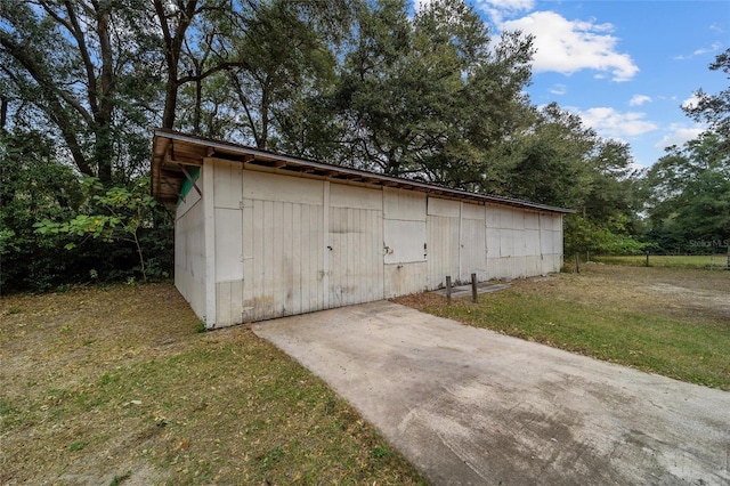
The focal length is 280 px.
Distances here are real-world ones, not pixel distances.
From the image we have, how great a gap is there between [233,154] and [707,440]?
556 cm

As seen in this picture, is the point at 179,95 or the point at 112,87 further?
the point at 179,95

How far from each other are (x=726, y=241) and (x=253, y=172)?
1116 inches

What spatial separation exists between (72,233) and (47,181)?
1.66 meters

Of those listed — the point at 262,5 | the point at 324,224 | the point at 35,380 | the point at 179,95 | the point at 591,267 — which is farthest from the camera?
the point at 591,267

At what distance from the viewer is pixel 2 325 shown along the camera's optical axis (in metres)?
4.53

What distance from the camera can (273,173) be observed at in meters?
4.75

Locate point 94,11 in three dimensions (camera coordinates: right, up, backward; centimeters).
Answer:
(-818, 697, -860)

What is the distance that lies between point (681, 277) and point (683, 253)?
16.6 m

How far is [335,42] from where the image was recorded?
8820 mm

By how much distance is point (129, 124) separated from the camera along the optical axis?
9.24 m

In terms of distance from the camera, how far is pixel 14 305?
18.8ft

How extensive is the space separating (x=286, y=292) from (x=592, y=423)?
415cm

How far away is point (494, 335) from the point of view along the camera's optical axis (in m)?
4.09

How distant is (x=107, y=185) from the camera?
8.45 metres

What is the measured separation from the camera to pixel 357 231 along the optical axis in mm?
5875

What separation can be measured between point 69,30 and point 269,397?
44.0 feet

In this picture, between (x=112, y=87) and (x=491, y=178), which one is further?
(x=491, y=178)

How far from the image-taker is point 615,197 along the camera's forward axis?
1634cm

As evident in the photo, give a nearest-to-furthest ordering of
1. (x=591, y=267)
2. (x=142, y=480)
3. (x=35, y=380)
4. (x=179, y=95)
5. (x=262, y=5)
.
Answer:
(x=142, y=480) < (x=35, y=380) < (x=262, y=5) < (x=179, y=95) < (x=591, y=267)

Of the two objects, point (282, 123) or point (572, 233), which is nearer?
point (282, 123)

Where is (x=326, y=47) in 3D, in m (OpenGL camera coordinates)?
(-1.26, 6.47, -9.43)

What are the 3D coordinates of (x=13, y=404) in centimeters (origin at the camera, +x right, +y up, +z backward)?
(-293, -134, -237)
